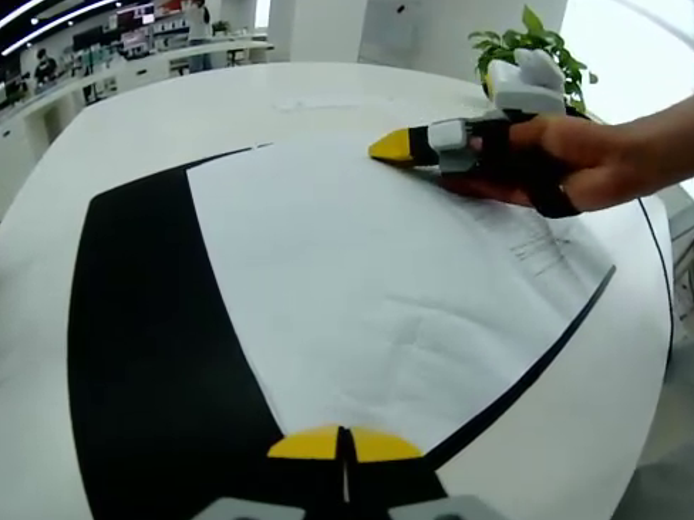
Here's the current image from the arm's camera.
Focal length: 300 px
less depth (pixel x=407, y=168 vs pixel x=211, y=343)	pixel x=211, y=343
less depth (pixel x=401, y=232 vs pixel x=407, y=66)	pixel x=401, y=232
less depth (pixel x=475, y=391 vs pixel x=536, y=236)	pixel x=475, y=391
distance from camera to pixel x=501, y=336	15.5cm
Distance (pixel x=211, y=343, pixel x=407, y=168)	23.8cm
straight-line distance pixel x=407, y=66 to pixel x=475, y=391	342.1cm
